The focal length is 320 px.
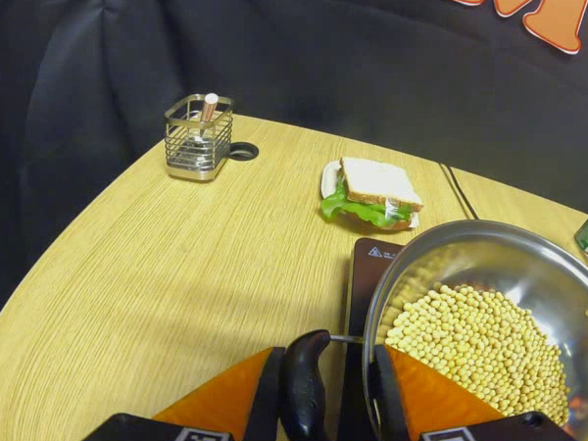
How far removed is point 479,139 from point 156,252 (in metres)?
0.616

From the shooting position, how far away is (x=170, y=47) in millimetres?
539

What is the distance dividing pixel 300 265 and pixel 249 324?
0.313ft

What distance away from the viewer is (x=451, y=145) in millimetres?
569

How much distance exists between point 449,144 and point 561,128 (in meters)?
0.271

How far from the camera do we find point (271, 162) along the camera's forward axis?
484mm

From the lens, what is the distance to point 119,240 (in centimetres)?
30.6

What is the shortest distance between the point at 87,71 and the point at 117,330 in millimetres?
552

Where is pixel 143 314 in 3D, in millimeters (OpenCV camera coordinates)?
(-136, 94, 246)

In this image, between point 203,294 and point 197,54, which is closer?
point 203,294

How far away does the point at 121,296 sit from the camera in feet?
0.833

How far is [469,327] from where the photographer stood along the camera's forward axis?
0.209 m

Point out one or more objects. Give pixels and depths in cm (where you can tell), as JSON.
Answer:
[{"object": "black induction cooktop", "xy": [371, 264], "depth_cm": 27.7}, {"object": "wire holder", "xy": [197, 137]}, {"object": "wooden table", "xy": [146, 281], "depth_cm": 27.4}, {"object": "steel pot", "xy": [509, 271], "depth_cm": 23.8}, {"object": "plate", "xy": [330, 179], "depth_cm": 44.7}]

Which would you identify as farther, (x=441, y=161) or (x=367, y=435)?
(x=441, y=161)

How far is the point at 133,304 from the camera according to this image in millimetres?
252

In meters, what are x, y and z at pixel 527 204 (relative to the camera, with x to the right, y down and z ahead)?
(0.508, -0.039, 0.547)

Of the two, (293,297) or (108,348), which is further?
(293,297)

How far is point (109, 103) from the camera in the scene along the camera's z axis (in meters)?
0.528
